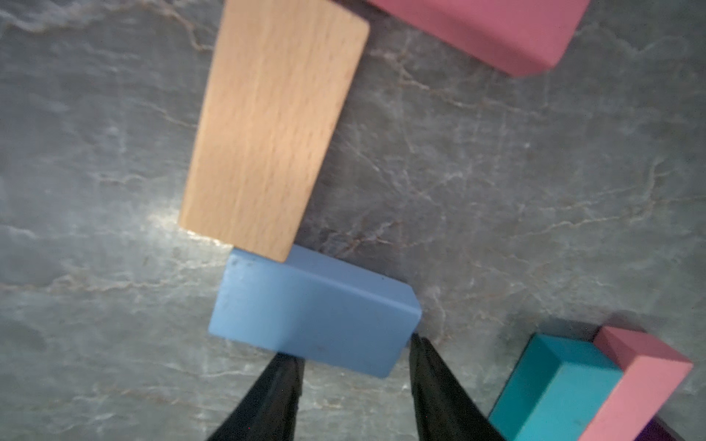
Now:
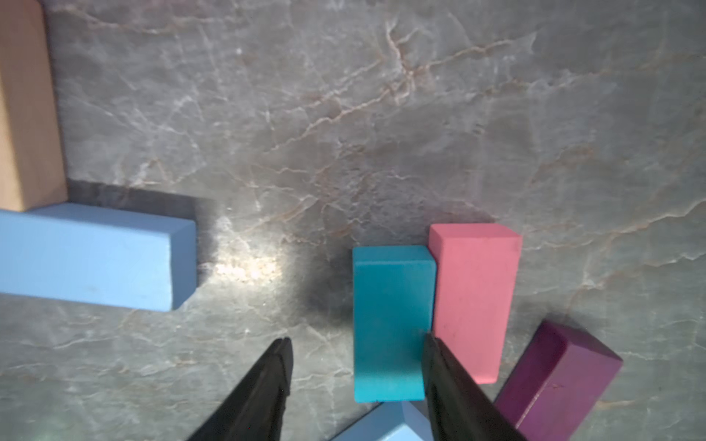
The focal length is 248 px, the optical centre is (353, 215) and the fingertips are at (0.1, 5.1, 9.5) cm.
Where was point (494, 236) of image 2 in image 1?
[674, 358]
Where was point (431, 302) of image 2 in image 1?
[602, 402]
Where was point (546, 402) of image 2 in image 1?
out of view
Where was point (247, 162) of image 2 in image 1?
[482, 244]
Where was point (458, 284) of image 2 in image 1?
[630, 391]
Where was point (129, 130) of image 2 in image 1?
[388, 188]
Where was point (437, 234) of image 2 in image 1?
[623, 343]
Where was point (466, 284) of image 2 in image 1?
[636, 392]
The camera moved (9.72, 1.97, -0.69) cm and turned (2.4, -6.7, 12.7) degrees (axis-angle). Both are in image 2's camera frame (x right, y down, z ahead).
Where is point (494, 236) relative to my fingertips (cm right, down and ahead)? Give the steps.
Same point in image 1: (674, 358)
Lens distortion: small
Corrected for the turn = (674, 358) rotated by (-2.4, 6.7, -12.7) degrees = (808, 307)
Disparity in x = 808 − 494 = 314 px
Pixels from centre = 808 − 353 = 455 px
Depth = (focal length × move right − pixels from centre × move ahead) / disparity = (248 × 9.72 − 455 × (-0.69)) / 314 = (2410.56 − (-313.95)) / 314 = 2724.51 / 314 = 8.7 cm
Right of the camera = (x − centre x) × depth / focal length = (494 − 353) × 8.7 / 248 = 4.9 cm
Down from the camera = (y − centre y) × depth / focal length = (236 − 215) × 8.7 / 248 = 0.7 cm
From the fingertips = (right, down, depth) − fingertips = (4.9, 0.7, 8.7) − (0.1, 5.1, 9.5) = (4.8, -4.4, -0.8) cm
Is that point where the fingertips would close? no
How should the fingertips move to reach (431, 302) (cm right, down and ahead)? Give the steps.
Same point in image 1: (602, 402)
Lens distortion: small
Corrected for the turn = (602, 402) rotated by (-2.4, 6.7, -12.7) degrees = (724, 375)
Disparity in x = 724 − 431 = 293 px
Pixels from centre = 724 − 353 = 371 px
Depth = (focal length × move right − pixels from centre × move ahead) / disparity = (248 × 9.72 − 371 × (-0.69)) / 293 = (2410.56 − (-255.99)) / 293 = 2666.55 / 293 = 9.1 cm
Right of the camera ≈ 2.9 cm
Down from the camera ≈ 3.0 cm
From the fingertips = (right, down, depth) − fingertips = (2.9, 3.0, 9.1) − (0.1, 5.1, 9.5) = (2.8, -2.1, -0.4) cm
Is that point where the fingertips would close? no
